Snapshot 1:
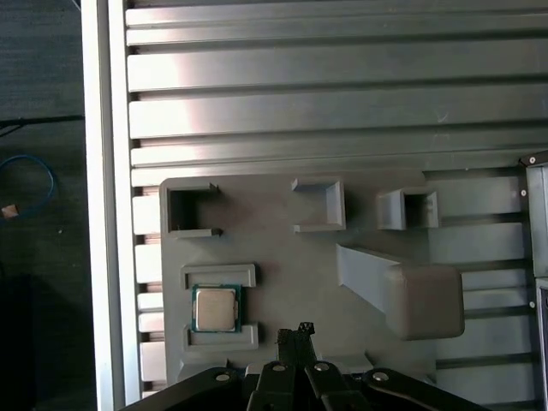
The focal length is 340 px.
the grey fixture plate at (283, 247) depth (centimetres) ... 27.6
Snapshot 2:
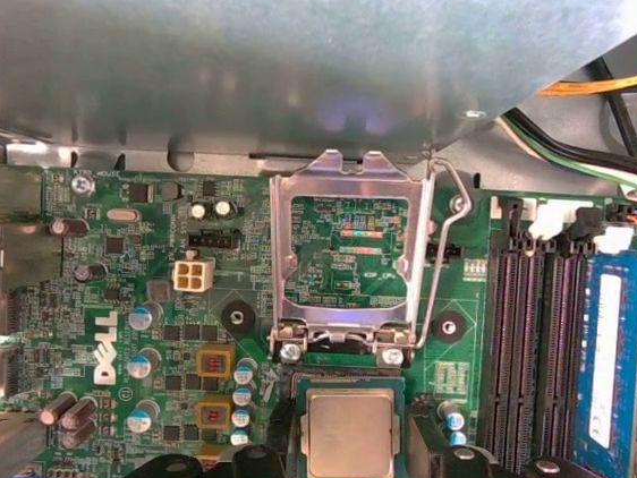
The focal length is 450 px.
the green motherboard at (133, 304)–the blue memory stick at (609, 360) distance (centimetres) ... 15.8
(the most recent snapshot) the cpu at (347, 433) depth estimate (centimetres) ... 15.1
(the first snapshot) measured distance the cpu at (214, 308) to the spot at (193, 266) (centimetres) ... 3.7
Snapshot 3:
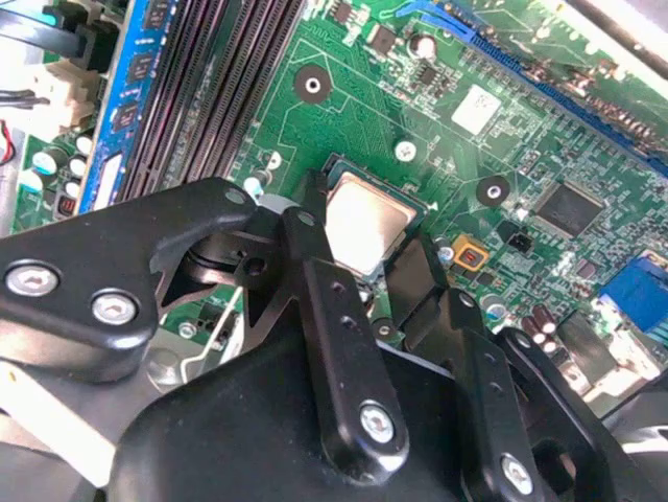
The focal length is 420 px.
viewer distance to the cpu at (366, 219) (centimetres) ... 15.1
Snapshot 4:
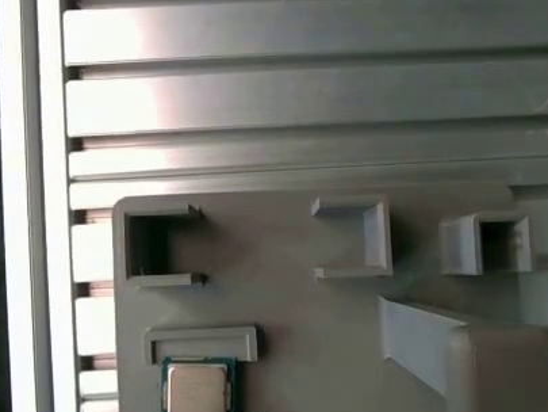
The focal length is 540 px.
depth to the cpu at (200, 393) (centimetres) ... 26.6
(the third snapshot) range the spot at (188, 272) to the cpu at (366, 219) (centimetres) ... 6.9
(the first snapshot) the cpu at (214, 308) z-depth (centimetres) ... 25.9
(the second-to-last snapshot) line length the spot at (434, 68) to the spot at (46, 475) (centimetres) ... 26.2
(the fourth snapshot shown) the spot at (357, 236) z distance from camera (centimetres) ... 28.9
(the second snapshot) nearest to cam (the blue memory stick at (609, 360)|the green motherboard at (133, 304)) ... blue memory stick
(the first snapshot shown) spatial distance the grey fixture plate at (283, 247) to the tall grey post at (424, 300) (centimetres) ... 14.9
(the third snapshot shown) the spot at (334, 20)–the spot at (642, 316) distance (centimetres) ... 15.1
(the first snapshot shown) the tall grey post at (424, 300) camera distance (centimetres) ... 13.7
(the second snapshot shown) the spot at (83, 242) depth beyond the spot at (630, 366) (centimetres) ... 3.0
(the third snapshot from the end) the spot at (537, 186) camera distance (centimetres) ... 16.6
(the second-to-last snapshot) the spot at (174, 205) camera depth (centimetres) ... 9.3
